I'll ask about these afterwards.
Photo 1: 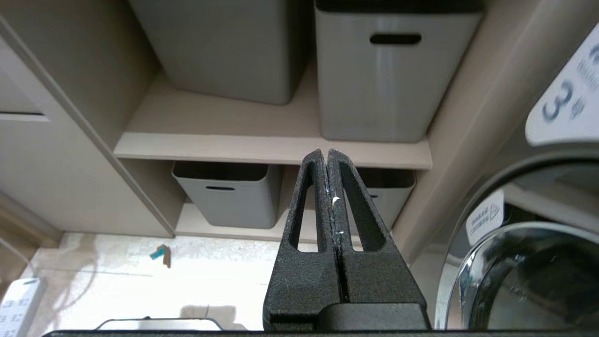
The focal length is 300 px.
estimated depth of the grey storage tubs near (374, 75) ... 53.0 centimeters
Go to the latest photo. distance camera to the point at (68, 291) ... 94.5 centimeters
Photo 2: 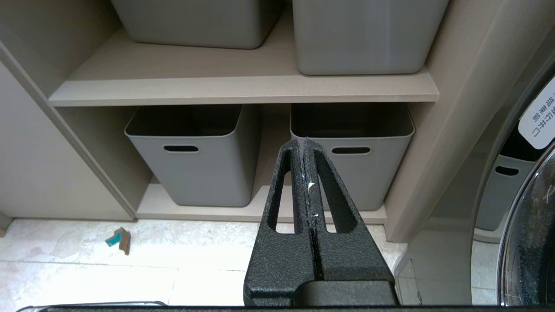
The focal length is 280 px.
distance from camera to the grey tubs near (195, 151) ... 63.9 centimeters
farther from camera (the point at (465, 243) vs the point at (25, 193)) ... the point at (25, 193)
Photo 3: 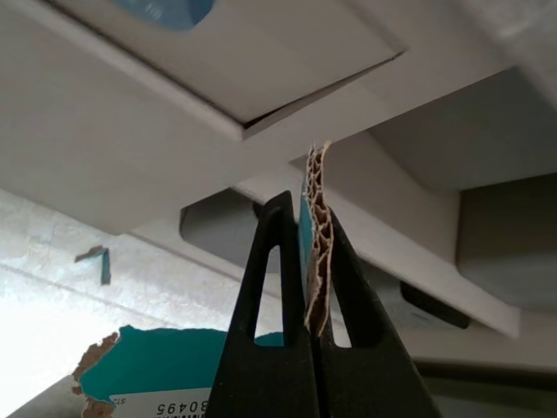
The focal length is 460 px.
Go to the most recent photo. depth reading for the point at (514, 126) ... 64.9 centimeters
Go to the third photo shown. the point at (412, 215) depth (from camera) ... 79.4 centimeters
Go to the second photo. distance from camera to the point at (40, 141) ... 59.4 centimeters
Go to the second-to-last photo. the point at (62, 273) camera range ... 75.2 centimeters
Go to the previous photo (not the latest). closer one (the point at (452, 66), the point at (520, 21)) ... the point at (520, 21)
